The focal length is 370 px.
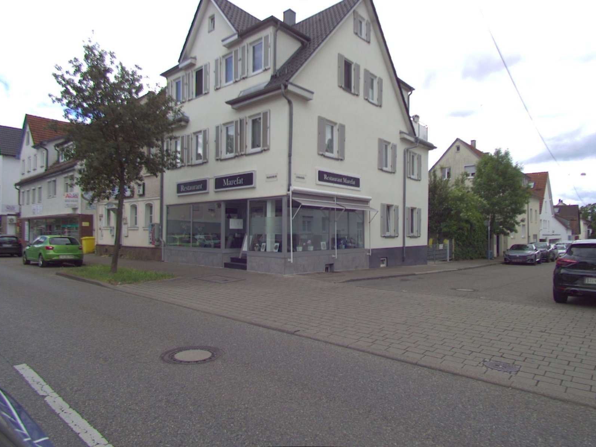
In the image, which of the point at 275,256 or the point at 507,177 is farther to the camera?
the point at 507,177

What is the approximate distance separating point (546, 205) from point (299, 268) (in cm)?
5701

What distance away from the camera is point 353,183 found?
15.3 metres

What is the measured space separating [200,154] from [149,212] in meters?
4.97

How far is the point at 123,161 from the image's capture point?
44.8 feet

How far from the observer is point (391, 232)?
18.1 meters

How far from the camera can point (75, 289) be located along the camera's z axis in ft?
34.1

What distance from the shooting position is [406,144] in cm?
1904

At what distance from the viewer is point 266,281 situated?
1113 centimetres

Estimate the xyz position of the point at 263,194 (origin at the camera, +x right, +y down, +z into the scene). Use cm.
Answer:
(-120, -99, 1317)

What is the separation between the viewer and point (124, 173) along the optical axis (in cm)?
1415

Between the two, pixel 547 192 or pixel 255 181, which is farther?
pixel 547 192

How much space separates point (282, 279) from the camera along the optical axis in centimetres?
1147

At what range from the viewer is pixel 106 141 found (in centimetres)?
1281

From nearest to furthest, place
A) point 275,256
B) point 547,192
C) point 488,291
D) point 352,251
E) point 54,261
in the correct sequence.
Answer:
point 488,291 → point 275,256 → point 352,251 → point 54,261 → point 547,192

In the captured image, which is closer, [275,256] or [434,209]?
[275,256]

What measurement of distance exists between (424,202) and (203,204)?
1216 centimetres

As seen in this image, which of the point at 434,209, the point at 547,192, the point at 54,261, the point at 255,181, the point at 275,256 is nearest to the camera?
the point at 275,256

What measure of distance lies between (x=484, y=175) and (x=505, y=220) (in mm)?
4068

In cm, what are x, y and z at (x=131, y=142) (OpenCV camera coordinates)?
(-571, -271, 1290)

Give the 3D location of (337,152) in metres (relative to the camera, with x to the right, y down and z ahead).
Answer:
(1.57, -2.73, 14.59)

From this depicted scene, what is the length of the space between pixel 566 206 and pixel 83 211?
288 feet

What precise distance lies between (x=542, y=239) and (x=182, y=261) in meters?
49.0
